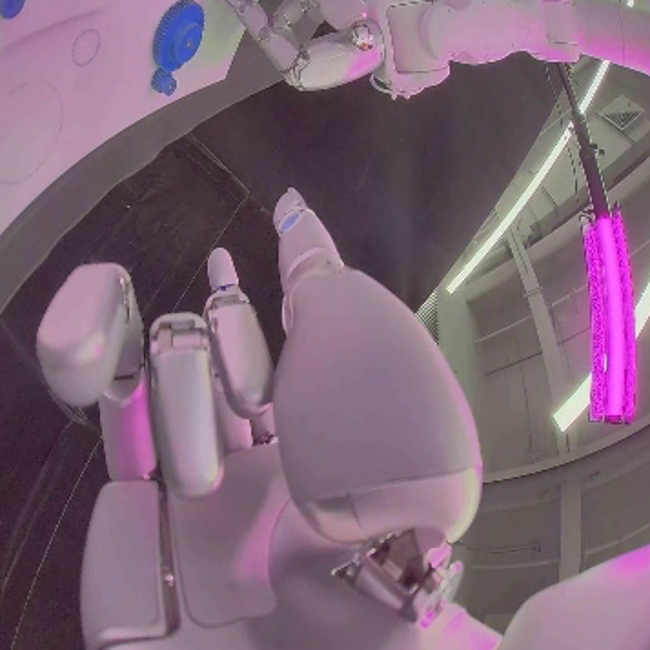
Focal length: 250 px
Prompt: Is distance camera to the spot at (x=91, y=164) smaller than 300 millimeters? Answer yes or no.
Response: Yes.

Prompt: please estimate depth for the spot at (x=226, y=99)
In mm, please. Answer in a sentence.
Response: The spot at (x=226, y=99) appears at a camera distance of 341 millimeters.

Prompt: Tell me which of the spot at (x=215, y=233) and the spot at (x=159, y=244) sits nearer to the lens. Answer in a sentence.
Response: Of the spot at (x=159, y=244) and the spot at (x=215, y=233), the one nearer the lens is the spot at (x=159, y=244).

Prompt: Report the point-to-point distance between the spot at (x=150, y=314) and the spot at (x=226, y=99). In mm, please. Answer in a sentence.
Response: Taking depth into account, the spot at (x=150, y=314) and the spot at (x=226, y=99) are 526 millimeters apart.

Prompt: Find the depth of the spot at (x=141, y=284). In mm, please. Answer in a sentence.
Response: The camera sees the spot at (x=141, y=284) at a depth of 590 millimeters.

